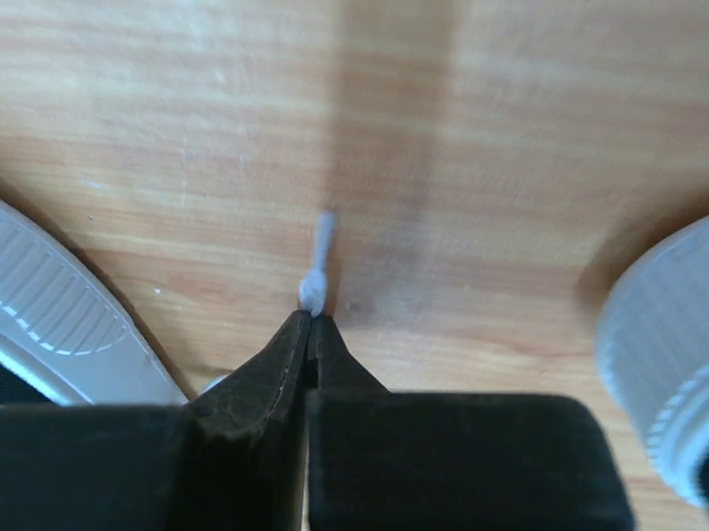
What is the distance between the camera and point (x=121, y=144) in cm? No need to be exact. 11
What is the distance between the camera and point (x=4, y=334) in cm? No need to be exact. 11
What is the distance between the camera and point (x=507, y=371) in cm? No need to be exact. 16
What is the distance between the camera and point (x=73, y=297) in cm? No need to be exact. 13
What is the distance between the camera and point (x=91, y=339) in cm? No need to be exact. 13
